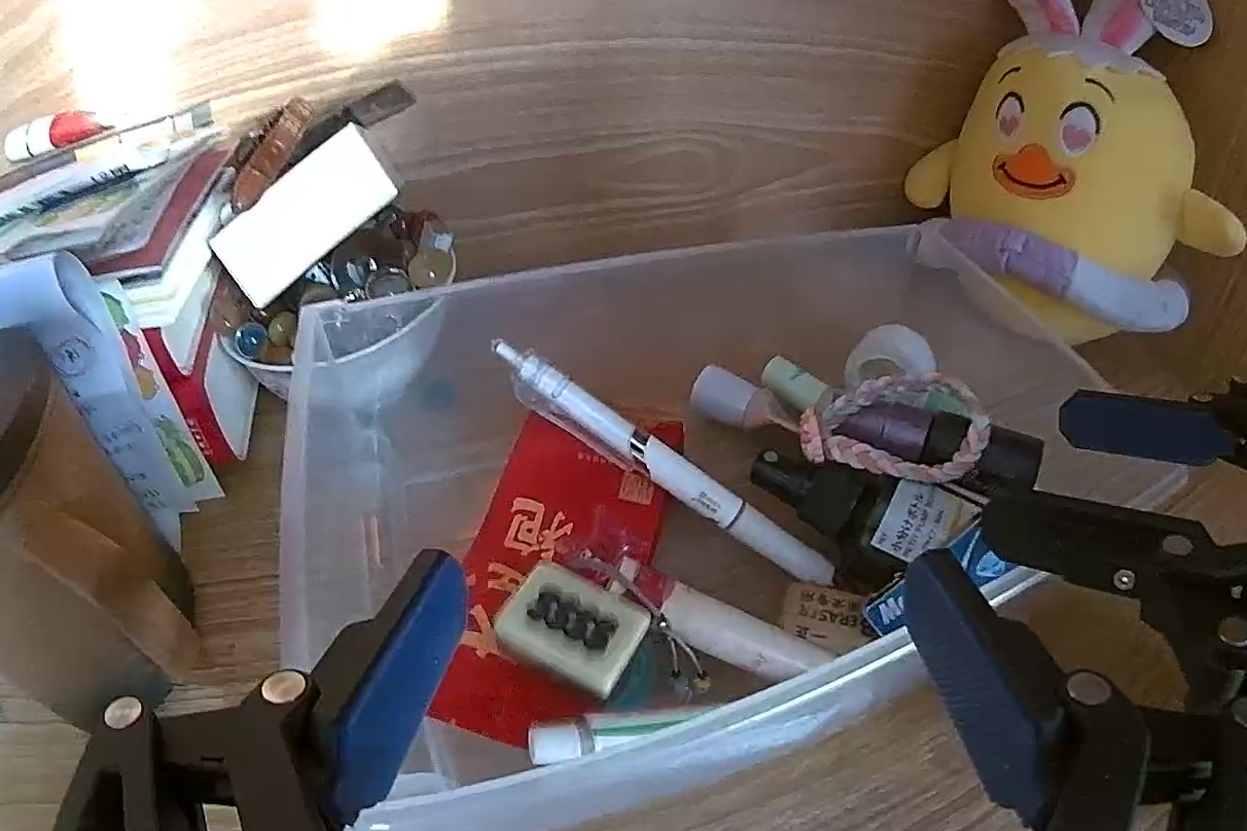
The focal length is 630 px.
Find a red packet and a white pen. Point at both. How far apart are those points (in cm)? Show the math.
Red packet: at (557, 493), depth ~ 19.6 cm
White pen: at (608, 427), depth ~ 19.2 cm
Difference across the image ~ 2.7 cm
Depth difference = 19.6 - 19.2 = 0.4 cm
Distance = sqrt(difference across the image**2 + depth difference**2) = sqrt(2.7**2 + 0.4**2) = 2.7 cm
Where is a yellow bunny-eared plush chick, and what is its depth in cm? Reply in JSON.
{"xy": [1076, 153], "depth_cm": 25.7}
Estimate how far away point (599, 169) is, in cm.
30.7
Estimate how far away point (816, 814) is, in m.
0.150
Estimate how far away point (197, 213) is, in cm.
17.2
